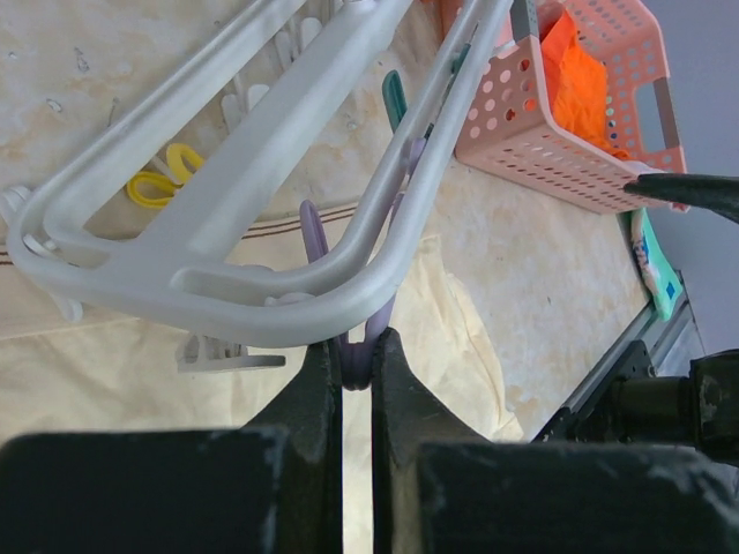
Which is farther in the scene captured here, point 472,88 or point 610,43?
point 610,43

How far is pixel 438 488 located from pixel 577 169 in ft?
1.37

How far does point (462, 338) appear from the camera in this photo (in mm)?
345

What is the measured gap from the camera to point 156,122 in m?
0.20

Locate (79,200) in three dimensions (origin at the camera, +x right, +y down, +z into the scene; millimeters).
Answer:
(-100, -26, 169)

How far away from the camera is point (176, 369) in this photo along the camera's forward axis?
215mm

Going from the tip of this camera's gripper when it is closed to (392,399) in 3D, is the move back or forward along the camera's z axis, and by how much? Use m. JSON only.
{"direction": "back", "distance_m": 0.058}

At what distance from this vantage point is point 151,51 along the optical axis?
0.764 ft

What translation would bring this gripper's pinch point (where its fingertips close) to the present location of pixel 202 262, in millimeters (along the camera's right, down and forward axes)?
(-42, -23, -16)

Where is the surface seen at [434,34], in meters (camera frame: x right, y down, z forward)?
(0.052, -0.193, 0.396)

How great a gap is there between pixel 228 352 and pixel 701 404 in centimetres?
41.6

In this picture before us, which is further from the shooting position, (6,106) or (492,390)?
(492,390)

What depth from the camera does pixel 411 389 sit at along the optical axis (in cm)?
9.8

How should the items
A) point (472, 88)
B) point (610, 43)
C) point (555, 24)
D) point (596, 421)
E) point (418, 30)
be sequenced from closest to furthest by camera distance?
point (472, 88), point (418, 30), point (596, 421), point (555, 24), point (610, 43)

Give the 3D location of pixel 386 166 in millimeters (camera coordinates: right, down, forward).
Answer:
(5, -32, 146)

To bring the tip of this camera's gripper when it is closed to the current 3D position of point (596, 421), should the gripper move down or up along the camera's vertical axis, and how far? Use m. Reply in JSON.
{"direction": "down", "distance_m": 0.110}

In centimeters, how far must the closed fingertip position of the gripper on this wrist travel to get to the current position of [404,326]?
16.7

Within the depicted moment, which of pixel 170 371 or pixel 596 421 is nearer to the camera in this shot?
pixel 170 371

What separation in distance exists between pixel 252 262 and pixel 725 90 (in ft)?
2.11

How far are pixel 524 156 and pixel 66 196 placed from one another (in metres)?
0.31

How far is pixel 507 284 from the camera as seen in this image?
40.6 centimetres

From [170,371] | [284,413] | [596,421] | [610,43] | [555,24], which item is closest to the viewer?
[284,413]

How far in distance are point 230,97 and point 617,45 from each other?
491 mm

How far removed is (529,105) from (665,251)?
19.13 inches

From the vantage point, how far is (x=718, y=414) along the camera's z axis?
39.4 cm

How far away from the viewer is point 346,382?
0.10m

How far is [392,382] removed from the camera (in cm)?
10.1
